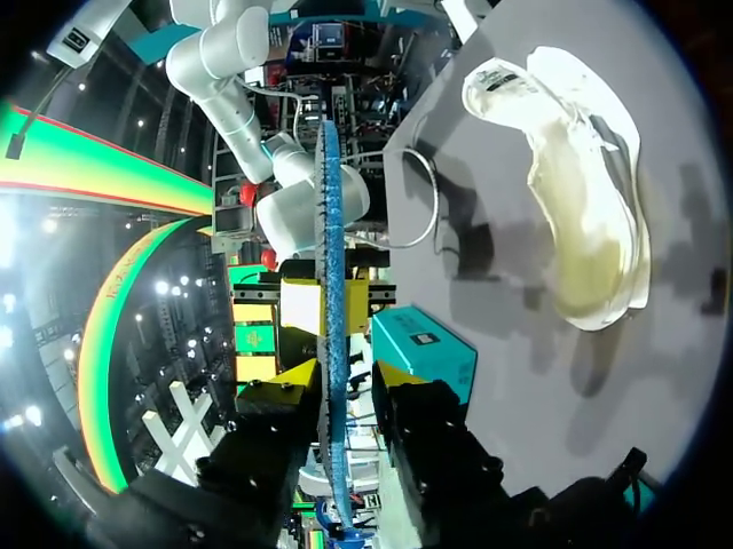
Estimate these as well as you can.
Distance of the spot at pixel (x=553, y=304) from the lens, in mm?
234 millimeters.

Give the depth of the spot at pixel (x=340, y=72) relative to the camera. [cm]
Depth: 207.1 centimeters.

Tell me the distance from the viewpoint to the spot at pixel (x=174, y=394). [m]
Approximately 3.639 meters.

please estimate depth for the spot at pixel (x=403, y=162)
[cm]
73.1 centimeters from the camera.

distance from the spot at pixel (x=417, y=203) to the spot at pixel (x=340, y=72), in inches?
I'd say 100.9 inches.

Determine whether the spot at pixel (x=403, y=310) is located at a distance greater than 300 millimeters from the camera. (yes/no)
Yes

